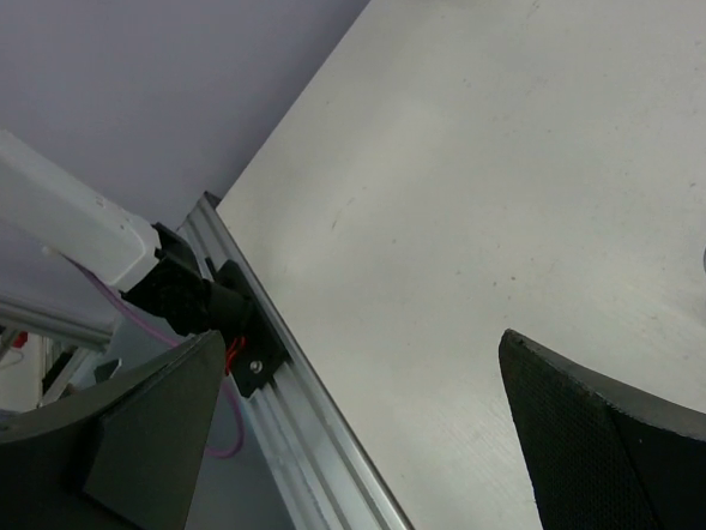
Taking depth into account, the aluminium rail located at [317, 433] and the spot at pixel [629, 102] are 15.1 inches apart.
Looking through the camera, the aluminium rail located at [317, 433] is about 17.1 inches away.
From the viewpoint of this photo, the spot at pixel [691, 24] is 13.9 inches away.
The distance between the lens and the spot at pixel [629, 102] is 14.2 inches.
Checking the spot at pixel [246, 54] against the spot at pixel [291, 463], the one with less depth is the spot at pixel [291, 463].
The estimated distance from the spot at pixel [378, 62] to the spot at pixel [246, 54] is 8.3 inches.
